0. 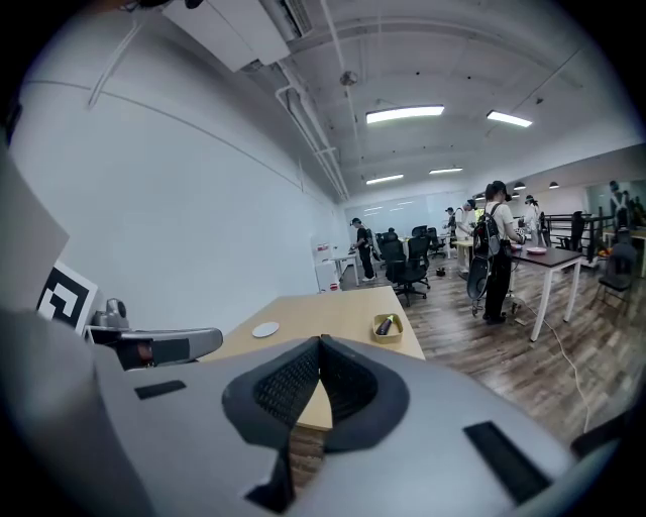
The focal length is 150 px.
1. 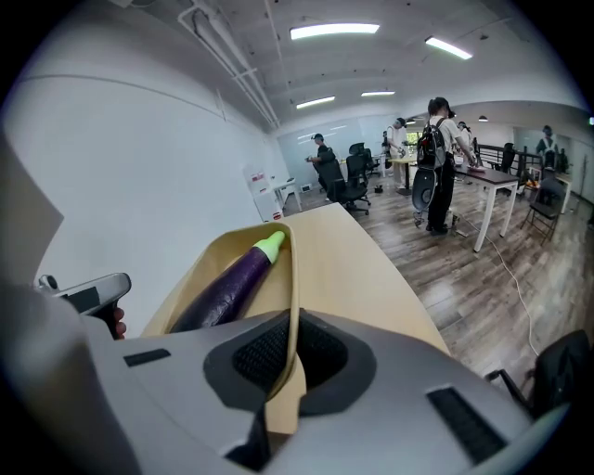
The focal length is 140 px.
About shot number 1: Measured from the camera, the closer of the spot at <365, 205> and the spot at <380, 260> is the spot at <380, 260>.
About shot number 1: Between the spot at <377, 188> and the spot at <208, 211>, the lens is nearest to the spot at <208, 211>.
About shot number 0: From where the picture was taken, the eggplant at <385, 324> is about 0.58 m away.
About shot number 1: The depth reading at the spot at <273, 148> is 4.27 m.
